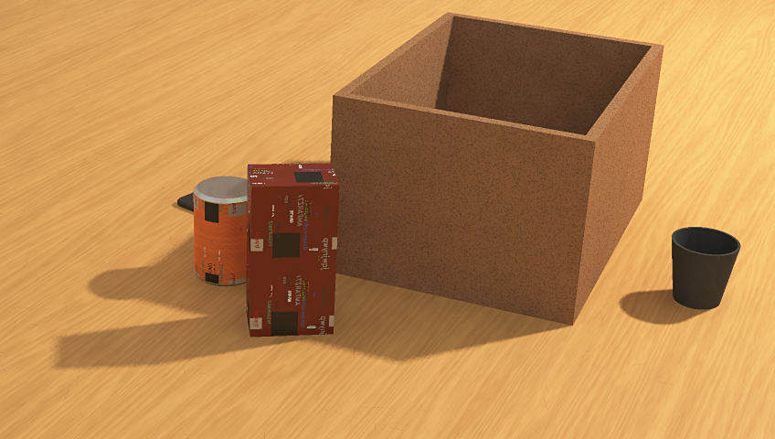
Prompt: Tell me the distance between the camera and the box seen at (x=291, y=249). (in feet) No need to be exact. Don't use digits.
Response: five feet

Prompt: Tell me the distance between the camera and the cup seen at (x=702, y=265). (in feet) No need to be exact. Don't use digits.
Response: five feet

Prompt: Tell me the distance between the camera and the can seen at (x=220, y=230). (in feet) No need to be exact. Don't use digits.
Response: five feet

